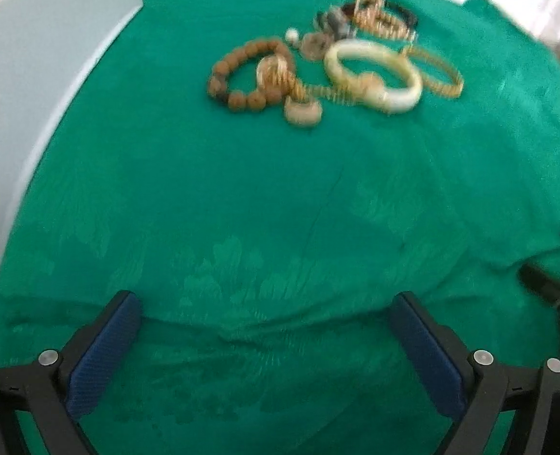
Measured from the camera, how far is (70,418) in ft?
0.141

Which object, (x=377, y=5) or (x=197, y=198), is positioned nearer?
(x=197, y=198)

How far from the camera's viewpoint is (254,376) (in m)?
0.103

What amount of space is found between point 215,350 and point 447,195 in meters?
0.150

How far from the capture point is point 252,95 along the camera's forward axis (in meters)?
0.164

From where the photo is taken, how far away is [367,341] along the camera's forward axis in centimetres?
11.5

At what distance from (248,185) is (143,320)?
0.079 metres

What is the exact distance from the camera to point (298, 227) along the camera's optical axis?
0.448 ft

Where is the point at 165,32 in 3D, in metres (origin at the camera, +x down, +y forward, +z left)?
(-0.165, 0.201, 0.096)

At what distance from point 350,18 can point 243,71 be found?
0.150 metres

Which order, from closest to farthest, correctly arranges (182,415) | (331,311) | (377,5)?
1. (182,415)
2. (331,311)
3. (377,5)

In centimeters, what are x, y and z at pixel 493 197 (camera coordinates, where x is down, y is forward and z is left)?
(-1.8, 16.5, -14.6)

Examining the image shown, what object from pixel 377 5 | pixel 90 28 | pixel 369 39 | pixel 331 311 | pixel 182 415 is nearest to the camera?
pixel 182 415

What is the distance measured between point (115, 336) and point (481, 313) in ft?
0.545

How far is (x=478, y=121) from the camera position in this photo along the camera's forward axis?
202 millimetres

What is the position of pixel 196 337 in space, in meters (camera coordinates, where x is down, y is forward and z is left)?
(0.043, 0.107, 0.032)

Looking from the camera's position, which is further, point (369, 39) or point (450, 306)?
point (369, 39)

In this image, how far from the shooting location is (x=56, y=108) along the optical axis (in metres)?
0.140

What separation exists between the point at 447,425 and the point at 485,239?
0.349 ft

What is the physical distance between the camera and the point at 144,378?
0.314ft

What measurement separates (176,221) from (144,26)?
0.206m

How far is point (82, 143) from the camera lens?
0.140 metres

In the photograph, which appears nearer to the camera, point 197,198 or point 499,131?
point 197,198
